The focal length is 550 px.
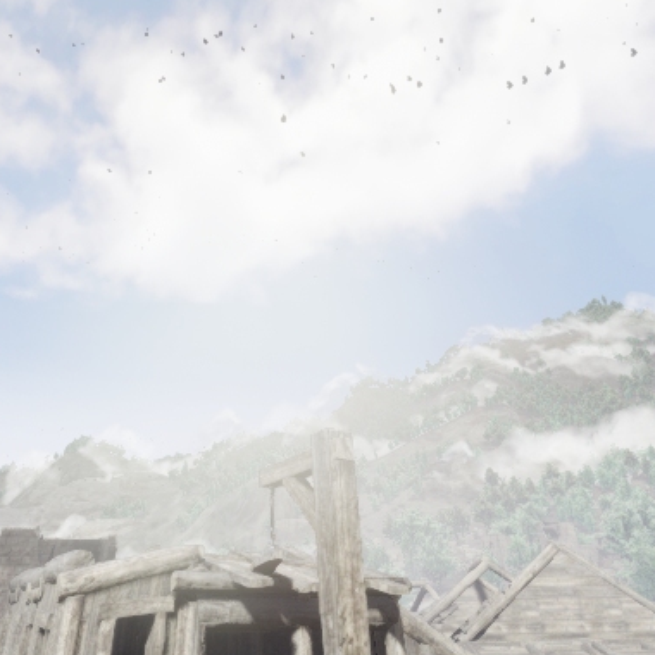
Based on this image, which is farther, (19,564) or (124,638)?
(19,564)

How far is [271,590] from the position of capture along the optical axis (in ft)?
37.1

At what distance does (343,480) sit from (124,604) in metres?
6.95

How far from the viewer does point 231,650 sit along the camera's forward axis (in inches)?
503

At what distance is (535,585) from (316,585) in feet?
50.4

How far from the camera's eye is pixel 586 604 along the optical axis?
2313 cm

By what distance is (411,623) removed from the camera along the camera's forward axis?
15311 mm

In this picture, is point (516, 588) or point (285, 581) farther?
point (516, 588)

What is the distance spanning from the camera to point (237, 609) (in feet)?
35.8

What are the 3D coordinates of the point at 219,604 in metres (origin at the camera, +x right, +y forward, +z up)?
(-2.08, 10.79, -4.93)

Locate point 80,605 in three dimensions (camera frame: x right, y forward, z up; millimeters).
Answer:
(-4242, 9691, -4575)

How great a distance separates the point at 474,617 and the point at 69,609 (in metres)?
17.2

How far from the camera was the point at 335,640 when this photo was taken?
4724 mm

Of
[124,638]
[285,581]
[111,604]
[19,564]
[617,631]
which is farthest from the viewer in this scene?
[19,564]

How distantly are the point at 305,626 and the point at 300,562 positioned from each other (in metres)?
1.44

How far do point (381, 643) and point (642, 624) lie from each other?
1321 cm

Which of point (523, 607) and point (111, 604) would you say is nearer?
point (111, 604)

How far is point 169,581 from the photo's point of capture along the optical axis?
1066 centimetres

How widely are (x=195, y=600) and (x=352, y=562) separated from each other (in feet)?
22.8

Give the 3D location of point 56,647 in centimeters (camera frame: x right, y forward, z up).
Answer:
(-446, 935, -505)

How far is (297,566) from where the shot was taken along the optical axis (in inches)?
504

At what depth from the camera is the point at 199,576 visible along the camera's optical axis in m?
10.6

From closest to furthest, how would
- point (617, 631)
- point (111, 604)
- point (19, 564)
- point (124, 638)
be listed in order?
point (111, 604) → point (124, 638) → point (617, 631) → point (19, 564)
